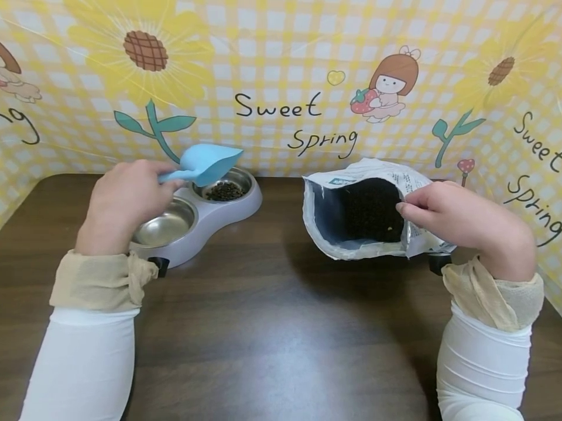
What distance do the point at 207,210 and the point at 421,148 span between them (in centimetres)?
51.8

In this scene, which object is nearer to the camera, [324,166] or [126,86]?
[126,86]

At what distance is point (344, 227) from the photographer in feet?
1.829

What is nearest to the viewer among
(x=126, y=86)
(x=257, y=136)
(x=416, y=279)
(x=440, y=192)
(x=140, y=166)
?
(x=440, y=192)

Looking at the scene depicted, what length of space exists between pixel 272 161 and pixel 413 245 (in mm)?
388

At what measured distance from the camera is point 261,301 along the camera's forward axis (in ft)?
1.582

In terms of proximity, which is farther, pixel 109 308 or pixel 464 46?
pixel 464 46

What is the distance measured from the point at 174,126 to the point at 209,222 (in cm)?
20.6

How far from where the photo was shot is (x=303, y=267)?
0.537m

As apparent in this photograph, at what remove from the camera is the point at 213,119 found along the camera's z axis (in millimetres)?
529

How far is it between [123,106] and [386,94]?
47.4 cm

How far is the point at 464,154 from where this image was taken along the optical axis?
700 mm

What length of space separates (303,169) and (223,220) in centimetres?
24.5

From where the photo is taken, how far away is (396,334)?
446 millimetres

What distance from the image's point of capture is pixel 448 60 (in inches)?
19.22

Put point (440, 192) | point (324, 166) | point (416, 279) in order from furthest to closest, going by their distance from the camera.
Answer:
point (324, 166) → point (416, 279) → point (440, 192)

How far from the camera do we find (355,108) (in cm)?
55.8

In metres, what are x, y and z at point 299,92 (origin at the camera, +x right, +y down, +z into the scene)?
(0.032, -0.233, 0.504)

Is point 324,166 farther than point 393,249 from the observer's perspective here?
Yes

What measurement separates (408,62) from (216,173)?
16.33 inches

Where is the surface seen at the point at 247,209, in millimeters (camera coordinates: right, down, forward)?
(-70, -2, 610)

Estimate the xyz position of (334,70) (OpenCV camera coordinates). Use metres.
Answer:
(0.090, -0.263, 0.477)

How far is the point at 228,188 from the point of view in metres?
0.646
